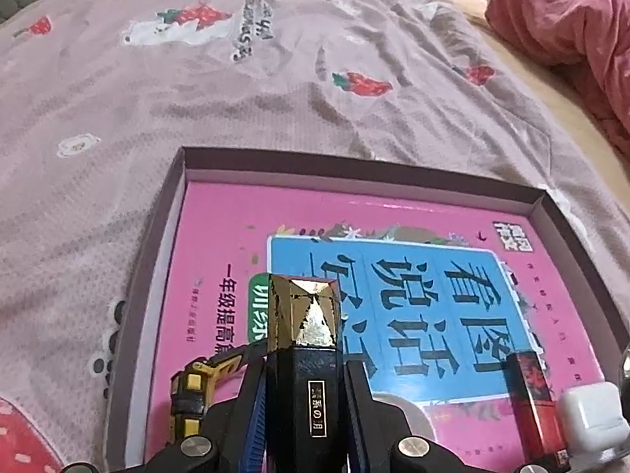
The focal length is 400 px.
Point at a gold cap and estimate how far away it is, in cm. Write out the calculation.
Location: (303, 316)
Endpoints: (268, 313), (339, 313)
Span in pixels = 339 - 268 = 71 px
Real span ~ 2.1 cm
Distance = focal length * real span / span in pixels = 400 * 2.1 / 71 = 11.8 cm
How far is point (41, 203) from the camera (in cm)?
22.3
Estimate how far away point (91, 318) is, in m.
0.19
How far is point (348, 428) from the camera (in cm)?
9.6
